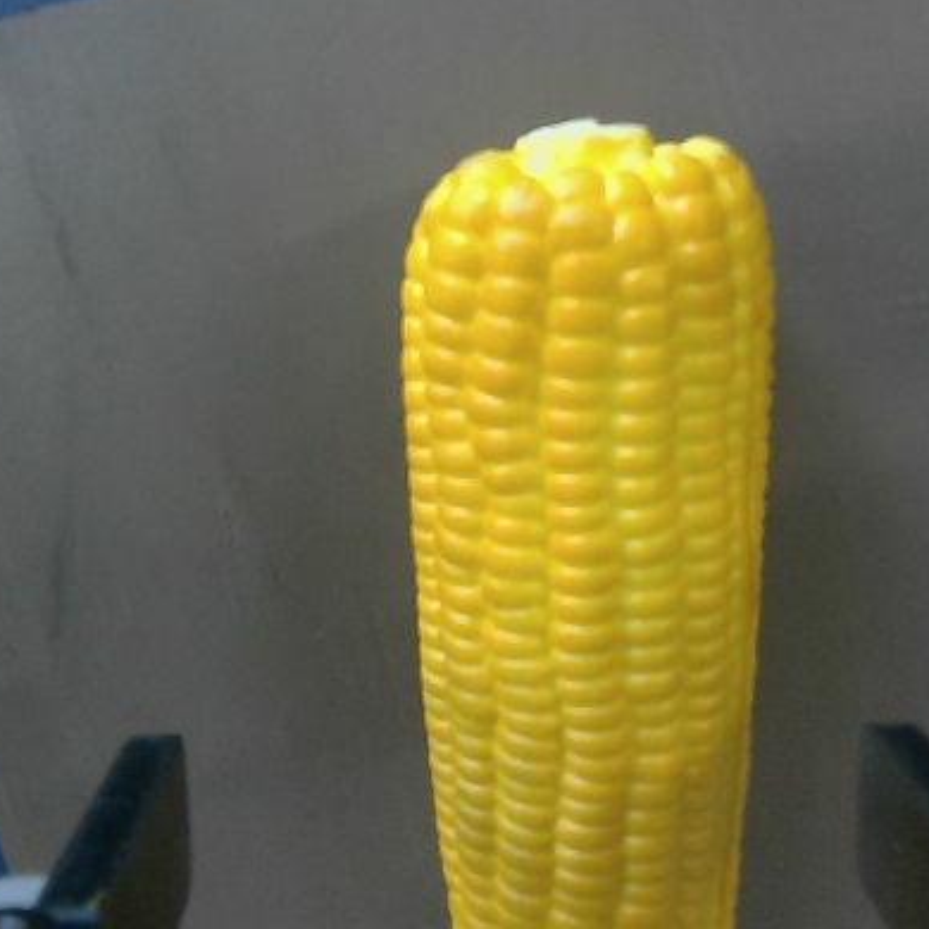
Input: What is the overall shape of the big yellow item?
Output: Cylindrical
Input: Shift needed to aim at the corn located at (589, 549), excluding any forward motion (centimetres)? Round it.
Output: right 1 cm, then up 4 cm
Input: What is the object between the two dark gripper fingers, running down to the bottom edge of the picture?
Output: Corn
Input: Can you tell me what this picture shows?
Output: A yellow ear of corn without its husk lies on a plain grey surface, with two dark gripper fingers at the lower left and right edges.
